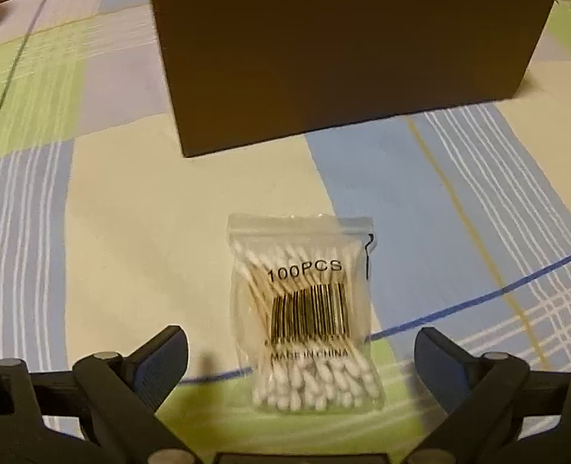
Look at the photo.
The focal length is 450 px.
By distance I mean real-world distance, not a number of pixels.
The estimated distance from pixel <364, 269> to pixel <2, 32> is 40.5 centimeters.
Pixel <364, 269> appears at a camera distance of 19.8 centimeters.
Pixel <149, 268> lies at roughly 20.7 centimeters from the camera.
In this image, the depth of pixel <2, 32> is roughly 33.9 centimeters.
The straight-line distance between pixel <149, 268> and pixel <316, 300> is 8.3 centimeters.
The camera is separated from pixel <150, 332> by 18.8 centimeters.
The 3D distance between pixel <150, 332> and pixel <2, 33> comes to 35.7 centimeters.
